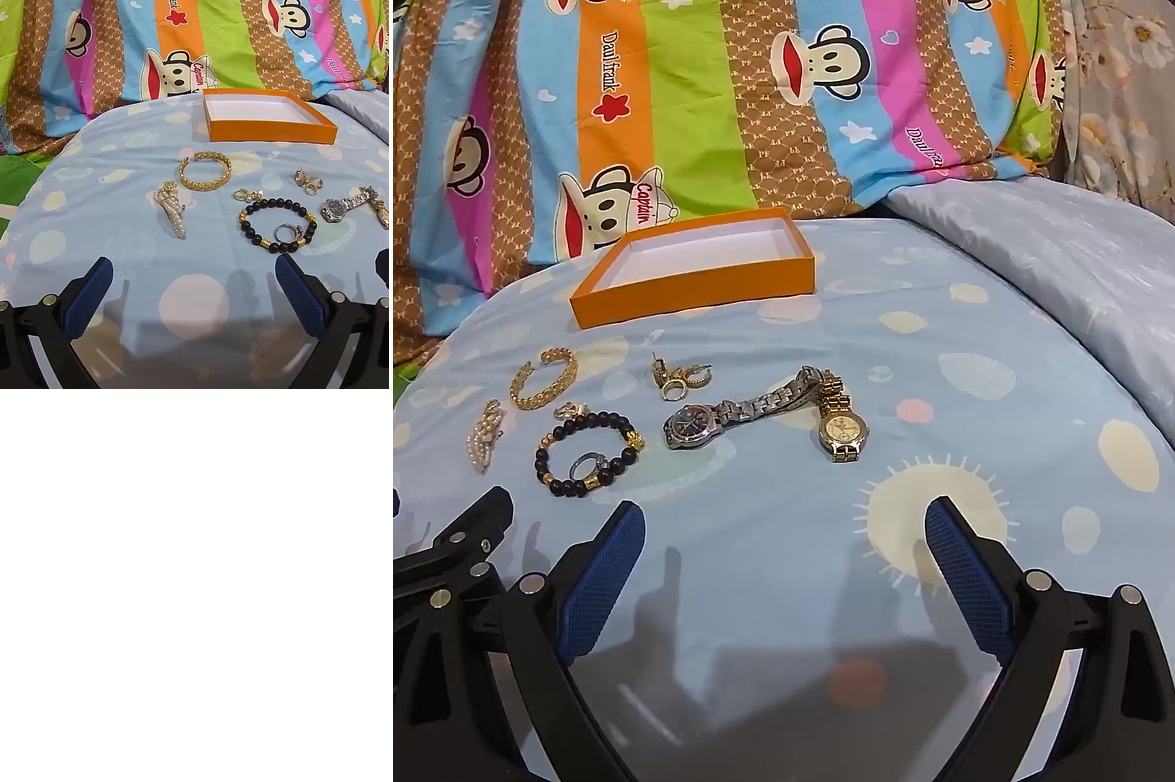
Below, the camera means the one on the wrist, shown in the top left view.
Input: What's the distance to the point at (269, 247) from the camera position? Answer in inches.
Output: 6 in
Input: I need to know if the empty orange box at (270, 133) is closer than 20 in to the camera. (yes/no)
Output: yes
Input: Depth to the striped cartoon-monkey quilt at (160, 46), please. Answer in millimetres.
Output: 444 mm
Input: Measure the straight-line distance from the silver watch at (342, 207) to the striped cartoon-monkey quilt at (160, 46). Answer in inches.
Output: 22 in
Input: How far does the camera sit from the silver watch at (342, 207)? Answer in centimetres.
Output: 16 cm
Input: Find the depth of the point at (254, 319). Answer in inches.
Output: 4 in
